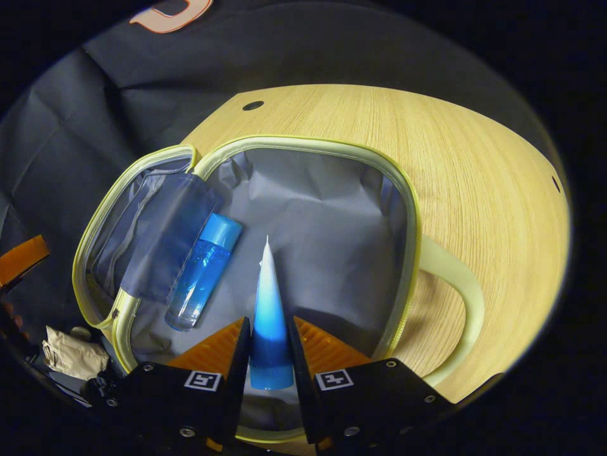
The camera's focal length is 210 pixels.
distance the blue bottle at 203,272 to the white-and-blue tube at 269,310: 3.5 in.
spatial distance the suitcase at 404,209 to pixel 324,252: 3.5 in.
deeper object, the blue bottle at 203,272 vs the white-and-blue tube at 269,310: The blue bottle.
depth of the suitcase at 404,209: 5.4 in.
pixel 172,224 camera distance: 6.6 in.
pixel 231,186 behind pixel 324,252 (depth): 1.6 in.
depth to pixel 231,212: 9.1 in.
